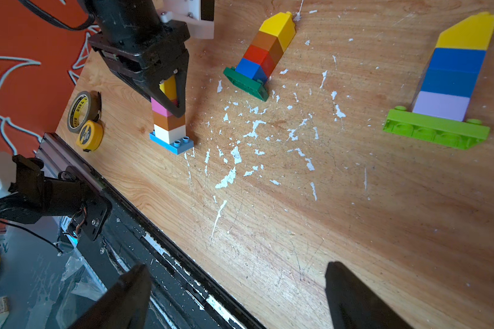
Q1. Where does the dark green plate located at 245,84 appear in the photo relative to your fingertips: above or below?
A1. Above.

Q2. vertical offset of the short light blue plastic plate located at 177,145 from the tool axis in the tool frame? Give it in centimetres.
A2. Down by 3.5 centimetres.

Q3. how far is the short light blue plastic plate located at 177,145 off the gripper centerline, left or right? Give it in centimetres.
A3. Left by 9.1 centimetres.

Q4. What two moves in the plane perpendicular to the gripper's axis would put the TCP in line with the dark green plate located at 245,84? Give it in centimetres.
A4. Right by 0.8 centimetres, up by 4.7 centimetres.

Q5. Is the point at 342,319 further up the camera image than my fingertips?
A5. No.

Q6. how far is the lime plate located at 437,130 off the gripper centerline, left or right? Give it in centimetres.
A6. Right by 17.0 centimetres.

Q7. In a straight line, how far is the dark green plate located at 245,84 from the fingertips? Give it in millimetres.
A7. 220 millimetres.

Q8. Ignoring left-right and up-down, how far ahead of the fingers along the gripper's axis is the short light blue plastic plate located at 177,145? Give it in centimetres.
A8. 21.7 centimetres.

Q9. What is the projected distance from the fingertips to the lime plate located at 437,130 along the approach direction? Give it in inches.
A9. 4.2 inches.

